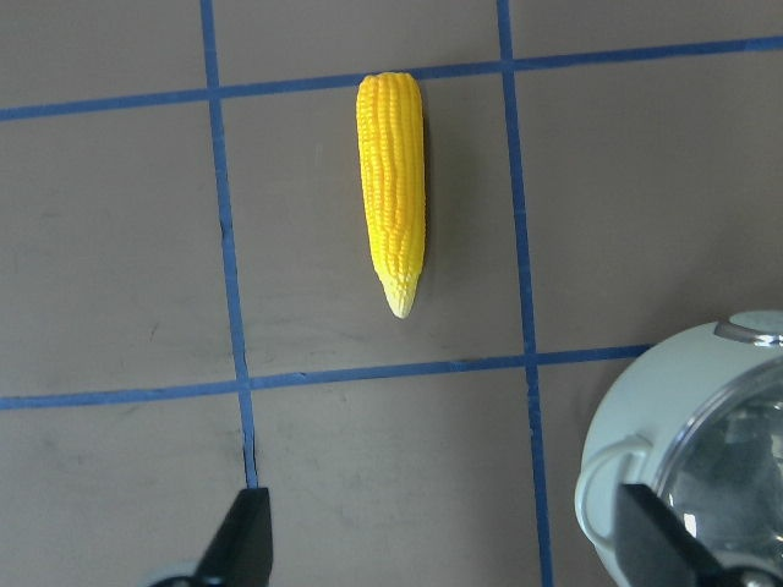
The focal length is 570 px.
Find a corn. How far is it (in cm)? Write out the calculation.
Pixel: (389, 125)
Endpoints: (388, 72), (394, 313)
Span in the image = √((394 - 388)² + (313 - 72)²) = 241 px
Physical span ≈ 17.1 cm
Distance from the camera = focal length × physical span / span in the image = 570 × 17.1 / 241 = 40.4 cm
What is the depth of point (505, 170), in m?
0.431
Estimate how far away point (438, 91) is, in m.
0.430
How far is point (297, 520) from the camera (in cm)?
44.4
